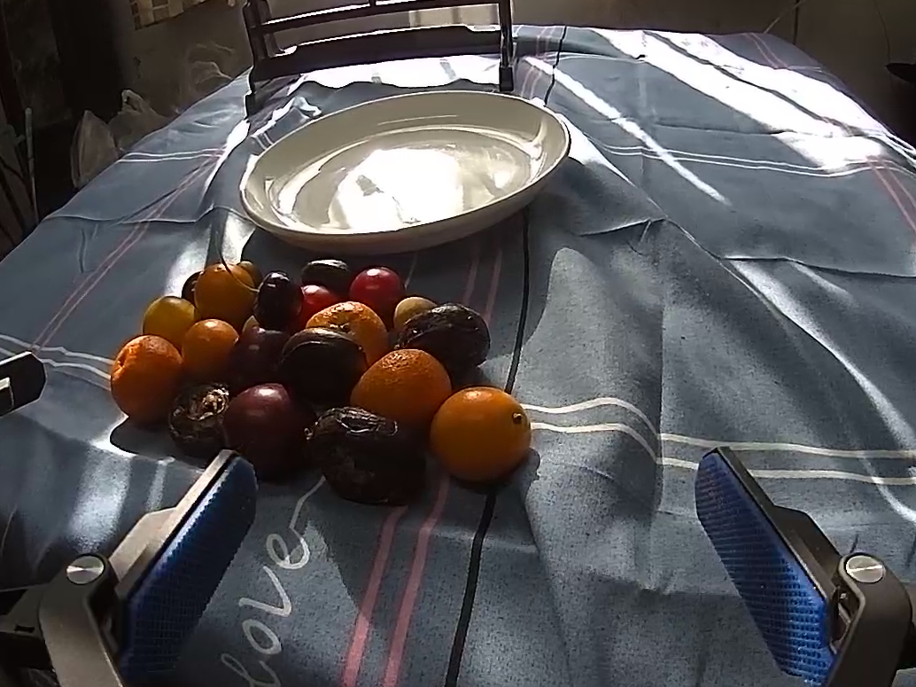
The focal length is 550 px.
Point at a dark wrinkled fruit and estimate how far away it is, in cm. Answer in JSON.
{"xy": [368, 458], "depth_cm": 19.3}
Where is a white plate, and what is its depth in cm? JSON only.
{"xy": [412, 170], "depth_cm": 43.6}
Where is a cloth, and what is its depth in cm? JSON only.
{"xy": [579, 675], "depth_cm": 13.0}
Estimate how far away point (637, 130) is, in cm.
48.6
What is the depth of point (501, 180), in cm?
40.6
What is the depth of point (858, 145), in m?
0.418
